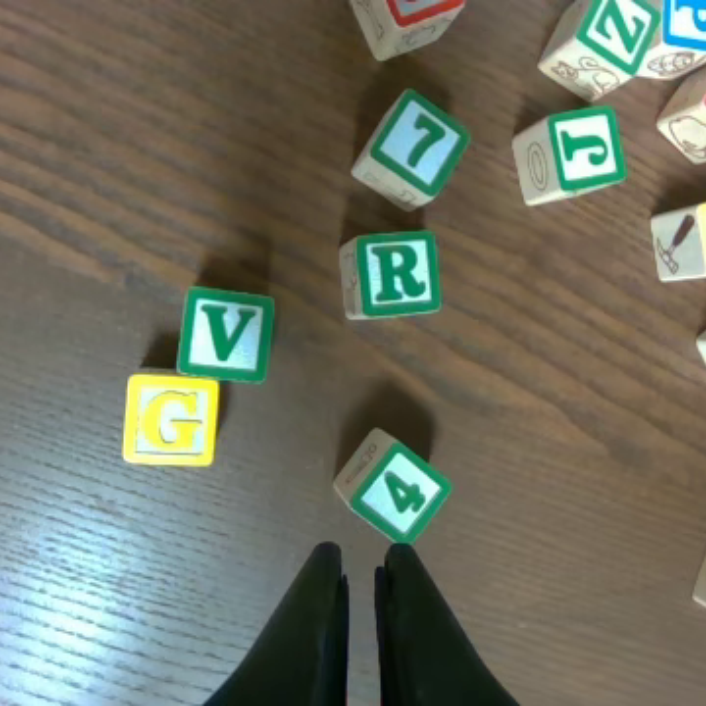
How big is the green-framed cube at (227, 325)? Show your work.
True span ≈ 3.0 cm
Opposite edges: (221, 380), (232, 292)
Span in pixels = √((232 - 221)² + (380 - 292)²) = 89 px
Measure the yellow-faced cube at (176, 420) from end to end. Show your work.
True span ≈ 3.0 cm
Opposite edges: (126, 417), (216, 424)
Span in pixels = √((216 - 126)² + (424 - 417)²) = 90 px
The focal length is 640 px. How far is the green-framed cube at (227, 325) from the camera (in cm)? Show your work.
Distance from the camera = focal length · true span / span in pixels = 640 · 3.0 / 89 = 21.6 cm
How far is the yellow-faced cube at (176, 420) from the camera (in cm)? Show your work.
Distance from the camera = focal length · true span / span in pixels = 640 · 3.0 / 90 = 21.3 cm
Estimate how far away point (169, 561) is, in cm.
24.9
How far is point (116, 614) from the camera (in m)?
0.245
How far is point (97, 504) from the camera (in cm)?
24.2
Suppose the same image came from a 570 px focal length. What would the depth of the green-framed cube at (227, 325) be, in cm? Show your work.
Distance from the camera = focal length · true span / span in pixels = 570 · 3.0 / 89 = 19.2 cm
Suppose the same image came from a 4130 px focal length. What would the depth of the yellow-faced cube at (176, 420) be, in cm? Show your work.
Distance from the camera = focal length · true span / span in pixels = 4130 · 3.0 / 90 = 137.7 cm
